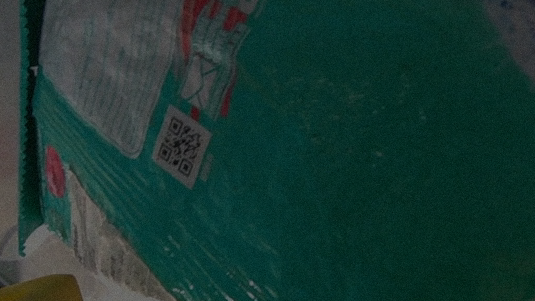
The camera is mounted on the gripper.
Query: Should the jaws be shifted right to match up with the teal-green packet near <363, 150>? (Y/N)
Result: Y
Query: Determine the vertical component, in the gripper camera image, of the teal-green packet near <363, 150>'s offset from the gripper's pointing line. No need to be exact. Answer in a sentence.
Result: You need 2 inches up.
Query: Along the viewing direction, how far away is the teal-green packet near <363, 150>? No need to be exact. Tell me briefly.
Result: 2 inches or so.
